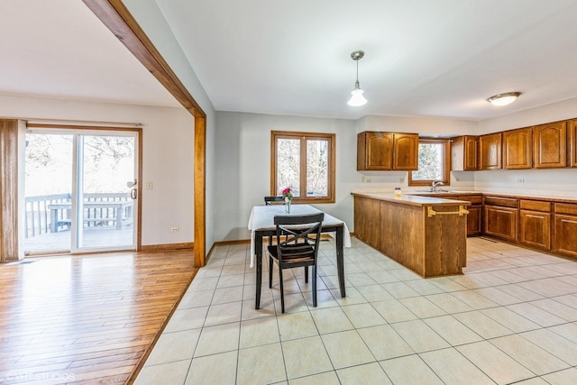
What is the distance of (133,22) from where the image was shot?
1.29 metres

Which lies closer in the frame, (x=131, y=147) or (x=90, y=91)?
(x=90, y=91)

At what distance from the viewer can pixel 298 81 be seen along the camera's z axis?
287cm

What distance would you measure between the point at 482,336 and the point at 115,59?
4.24 metres

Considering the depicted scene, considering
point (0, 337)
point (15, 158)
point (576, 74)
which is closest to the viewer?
point (0, 337)

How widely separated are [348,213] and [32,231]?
5765 mm

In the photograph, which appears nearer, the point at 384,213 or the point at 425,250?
the point at 425,250

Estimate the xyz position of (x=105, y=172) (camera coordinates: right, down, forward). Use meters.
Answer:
(-3.09, -0.33, 3.72)

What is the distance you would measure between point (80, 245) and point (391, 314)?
15.4 feet

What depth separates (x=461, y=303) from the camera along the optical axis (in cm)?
221

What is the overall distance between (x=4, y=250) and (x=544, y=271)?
757cm

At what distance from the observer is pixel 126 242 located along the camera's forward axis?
12.8 ft

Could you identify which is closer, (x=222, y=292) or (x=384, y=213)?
(x=222, y=292)

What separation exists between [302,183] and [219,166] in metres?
1.63

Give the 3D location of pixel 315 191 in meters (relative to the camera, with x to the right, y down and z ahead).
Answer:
(0.57, -0.02, 4.57)

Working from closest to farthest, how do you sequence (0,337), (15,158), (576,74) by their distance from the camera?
(0,337) → (576,74) → (15,158)

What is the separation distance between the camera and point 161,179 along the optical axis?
150 inches

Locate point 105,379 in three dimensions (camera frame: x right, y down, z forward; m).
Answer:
(-1.17, 1.20, 1.42)

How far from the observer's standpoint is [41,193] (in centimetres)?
361

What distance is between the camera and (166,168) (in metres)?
3.83

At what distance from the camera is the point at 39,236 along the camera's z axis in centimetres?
401

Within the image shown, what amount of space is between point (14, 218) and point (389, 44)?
5.46 meters

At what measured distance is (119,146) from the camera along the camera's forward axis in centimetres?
375
